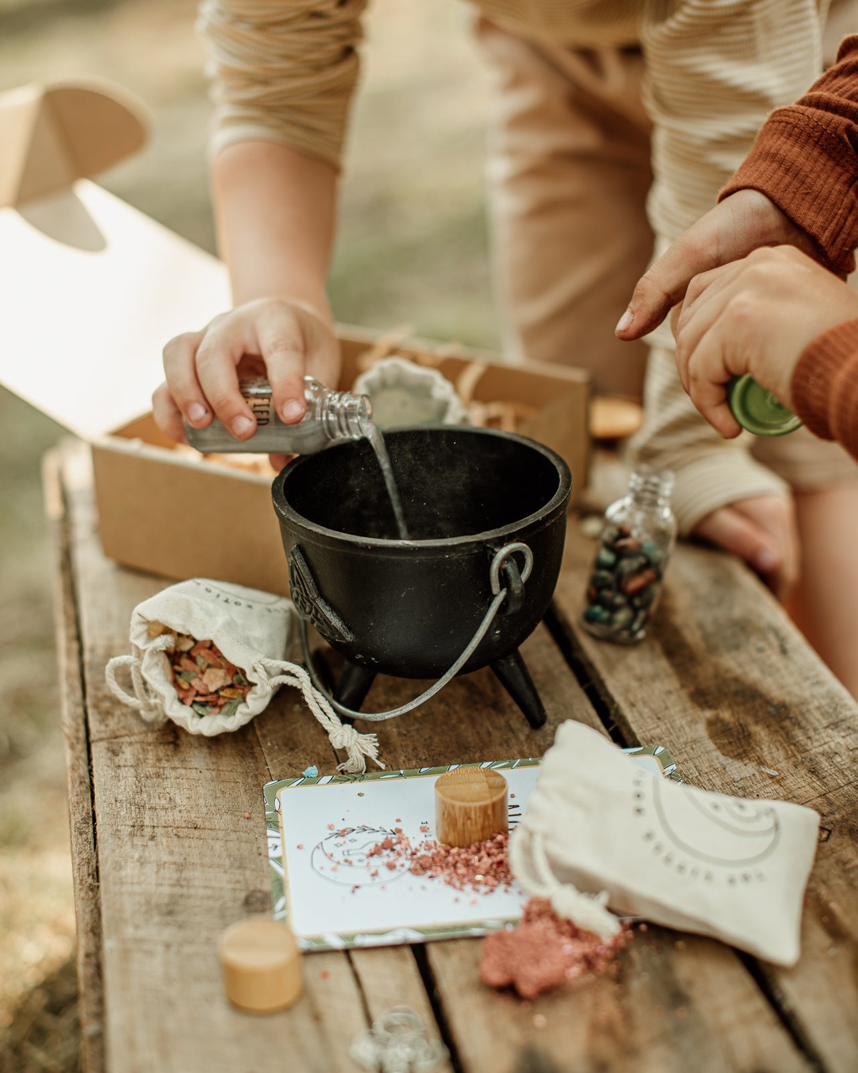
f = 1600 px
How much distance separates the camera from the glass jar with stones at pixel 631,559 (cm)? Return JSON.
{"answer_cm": 74.8}

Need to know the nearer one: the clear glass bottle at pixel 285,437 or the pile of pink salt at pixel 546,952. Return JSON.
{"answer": "pile of pink salt"}

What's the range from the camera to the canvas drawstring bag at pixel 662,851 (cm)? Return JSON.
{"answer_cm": 57.1}

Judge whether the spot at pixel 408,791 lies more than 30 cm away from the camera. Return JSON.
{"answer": true}

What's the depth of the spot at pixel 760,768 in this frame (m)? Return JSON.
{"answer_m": 0.661}

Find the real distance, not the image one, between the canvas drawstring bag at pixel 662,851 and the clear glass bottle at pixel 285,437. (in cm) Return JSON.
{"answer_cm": 25.9}

